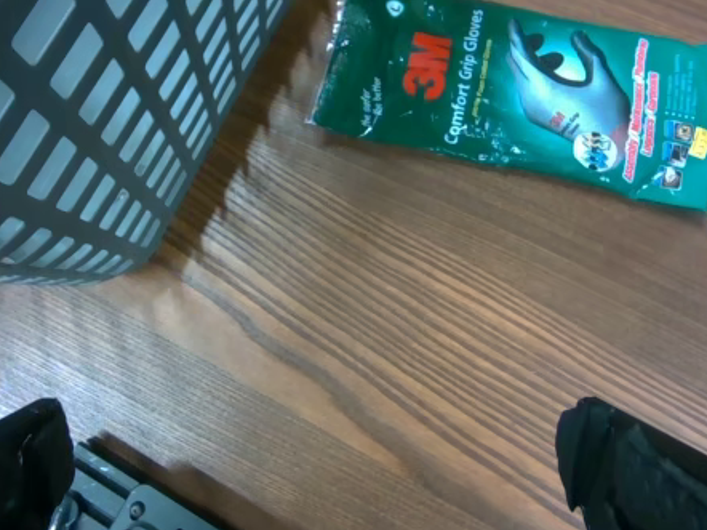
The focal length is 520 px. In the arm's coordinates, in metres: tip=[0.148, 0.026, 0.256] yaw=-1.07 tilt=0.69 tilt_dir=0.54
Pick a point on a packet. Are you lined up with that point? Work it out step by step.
Packet: pixel (493, 84)
Where the gripper would land if it went straight down: (331, 385)
Gap right in the image ≈ 0.119 m
Gap up in the image ≈ 0.218 m
Image right, in the arm's axes = (cos(yaw), sin(yaw)) = (cos(-1.07), sin(-1.07)) = (0.480, -0.877)
Image up, in the arm's axes = (-sin(yaw), cos(yaw)) = (0.877, 0.480)
Move = gap right * image right + gap up * image up = 0.119 * (0.480, -0.877) + 0.218 * (0.877, 0.480) = (0.248, 0.000) m
Target = tip + move = (0.148, 0.026) + (0.248, 0.000) = (0.396, 0.026) m
Length of the move = sqrt(0.248^2 + 0.000^2) = 0.248 m
Lined up (within 0.02 m)? 0.248 >= 0.02, so no
